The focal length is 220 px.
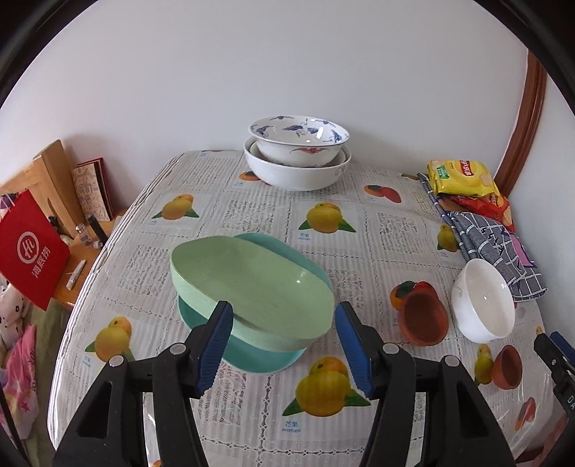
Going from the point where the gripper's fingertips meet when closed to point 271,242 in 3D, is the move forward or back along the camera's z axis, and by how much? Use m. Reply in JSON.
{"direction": "forward", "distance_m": 0.128}

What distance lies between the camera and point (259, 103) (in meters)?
0.411

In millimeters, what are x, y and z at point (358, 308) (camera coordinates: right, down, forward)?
(88, 69, 244)

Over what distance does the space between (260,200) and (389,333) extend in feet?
0.917

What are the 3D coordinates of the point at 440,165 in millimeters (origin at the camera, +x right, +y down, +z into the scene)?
(369, -199, 396)

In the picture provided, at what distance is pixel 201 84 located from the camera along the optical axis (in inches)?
14.59

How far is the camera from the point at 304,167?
1.115 feet

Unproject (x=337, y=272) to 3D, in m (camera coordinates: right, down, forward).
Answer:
(0.068, 0.028, 0.277)

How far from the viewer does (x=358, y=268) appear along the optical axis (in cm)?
28.2

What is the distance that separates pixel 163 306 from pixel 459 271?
0.445m

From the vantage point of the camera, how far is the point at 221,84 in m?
0.375

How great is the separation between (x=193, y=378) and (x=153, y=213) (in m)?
0.350

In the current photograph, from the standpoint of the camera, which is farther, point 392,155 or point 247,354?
point 392,155

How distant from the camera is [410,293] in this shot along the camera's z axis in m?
0.227

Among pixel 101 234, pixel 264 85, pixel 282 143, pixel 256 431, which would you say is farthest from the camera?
pixel 101 234

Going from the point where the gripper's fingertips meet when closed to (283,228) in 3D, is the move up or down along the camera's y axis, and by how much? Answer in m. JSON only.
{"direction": "up", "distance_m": 0.066}

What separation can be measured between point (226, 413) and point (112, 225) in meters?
0.679

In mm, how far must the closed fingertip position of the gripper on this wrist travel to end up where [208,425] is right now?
150

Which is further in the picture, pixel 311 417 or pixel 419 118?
pixel 419 118

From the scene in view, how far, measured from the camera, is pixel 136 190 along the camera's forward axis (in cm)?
57.1

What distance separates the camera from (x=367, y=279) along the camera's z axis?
27.1cm

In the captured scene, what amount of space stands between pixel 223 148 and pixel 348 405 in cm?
55.6

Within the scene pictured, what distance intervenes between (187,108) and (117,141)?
0.259 m

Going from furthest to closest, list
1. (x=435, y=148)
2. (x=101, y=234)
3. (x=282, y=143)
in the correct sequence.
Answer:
1. (x=101, y=234)
2. (x=435, y=148)
3. (x=282, y=143)

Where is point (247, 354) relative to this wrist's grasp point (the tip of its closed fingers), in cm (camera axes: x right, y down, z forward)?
(-3.3, 6.0, 5.3)

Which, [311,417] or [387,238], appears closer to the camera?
[311,417]

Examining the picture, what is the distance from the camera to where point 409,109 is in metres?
0.380
